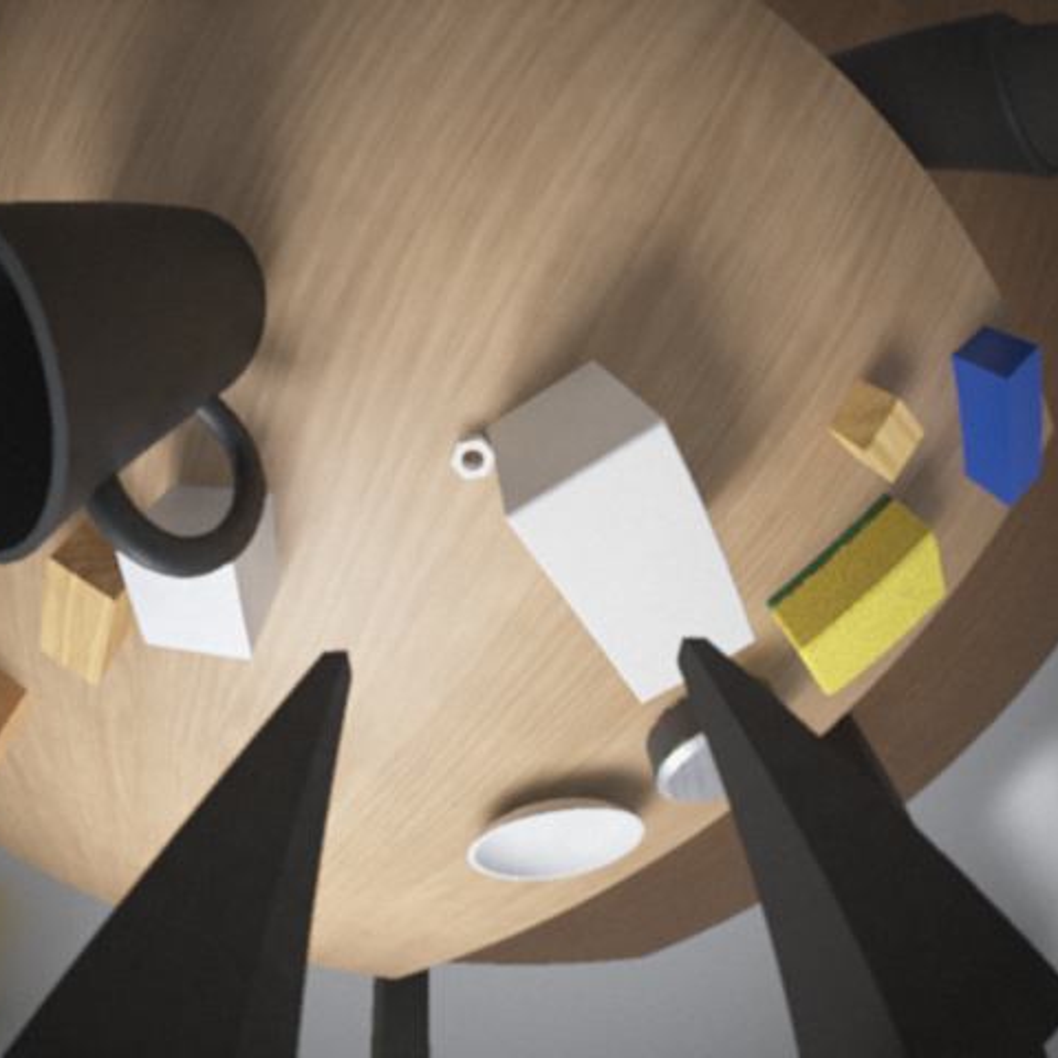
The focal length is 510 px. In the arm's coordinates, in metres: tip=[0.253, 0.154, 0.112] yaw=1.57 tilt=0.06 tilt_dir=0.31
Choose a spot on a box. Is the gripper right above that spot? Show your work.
Box: pixel (618, 523)
Going straight down, the gripper lands at: (487, 465)
Gap right in the image: about 0.027 m
Gap up in the image: about 0.012 m, ignoring height (the point only appears below the landing spot because of the viewpoint)
Image right, in the arm's axes = (cos(yaw), sin(yaw)) = (cos(1.57), sin(1.57)) = (0.001, 1.000)
Image up, in the arm's axes = (-sin(yaw), cos(yaw)) = (-1.000, 0.001)
Move = gap right * image right + gap up * image up = 0.027 * (0.001, 1.000) + 0.012 * (-1.000, 0.001) = (-0.012, 0.027) m
Target = tip + move = (0.253, 0.154) + (-0.012, 0.027) = (0.241, 0.181) m
Length of the move = sqrt((-0.012)^2 + 0.027^2) = 0.030 m
Lined up (within 0.02 m)? 0.030 >= 0.02, so no
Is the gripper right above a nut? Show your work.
Nut: pixel (472, 468)
Going straight down, the gripper lands at: (487, 465)
Gap right in the image: about -0.005 m
Gap up in the image: about 0.000 m
Image right, in the arm's axes = (cos(yaw), sin(yaw)) = (cos(1.57), sin(1.57)) = (0.001, 1.000)
Image up, in the arm's axes = (-sin(yaw), cos(yaw)) = (-1.000, 0.001)
Move = gap right * image right + gap up * image up = -0.005 * (0.001, 1.000) + 0.000 * (-1.000, 0.001) = (0.000, -0.005) m
Target = tip + move = (0.253, 0.154) + (0.000, -0.005) = (0.253, 0.149) m
Length of the move = sqrt(0.000^2 + (-0.005)^2) = 0.005 m
Lined up (within 0.02 m)? 0.005 < 0.02, so yes
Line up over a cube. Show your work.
Cube: pixel (214, 600)
Going straight down, the gripper lands at: (487, 465)
Gap right in the image: about -0.092 m
Gap up in the image: about -0.024 m
Image right, in the arm's axes = (cos(yaw), sin(yaw)) = (cos(1.57), sin(1.57)) = (0.001, 1.000)
Image up, in the arm's axes = (-sin(yaw), cos(yaw)) = (-1.000, 0.001)
Move = gap right * image right + gap up * image up = -0.092 * (0.001, 1.000) + (-0.024) * (-1.000, 0.001) = (0.024, -0.092) m
Target = tip + move = (0.253, 0.154) + (0.024, -0.092) = (0.277, 0.062) m
Length of the move = sqrt(0.024^2 + (-0.092)^2) = 0.095 m
Lined up to begin with (within 0.02 m)? 0.095 >= 0.02, so no
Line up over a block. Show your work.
Block: pixel (876, 428)
Going straight down, the gripper lands at: (487, 465)
Gap right in the image: about 0.149 m
Gap up in the image: about 0.025 m
Image right, in the arm's axes = (cos(yaw), sin(yaw)) = (cos(1.57), sin(1.57)) = (0.001, 1.000)
Image up, in the arm's axes = (-sin(yaw), cos(yaw)) = (-1.000, 0.001)
Move = gap right * image right + gap up * image up = 0.149 * (0.001, 1.000) + 0.025 * (-1.000, 0.001) = (-0.025, 0.149) m
Target = tip + move = (0.253, 0.154) + (-0.025, 0.149) = (0.228, 0.303) m
Length of the move = sqrt((-0.025)^2 + 0.149^2) = 0.151 m
Lined up to begin with (within 0.02 m)? 0.151 >= 0.02, so no
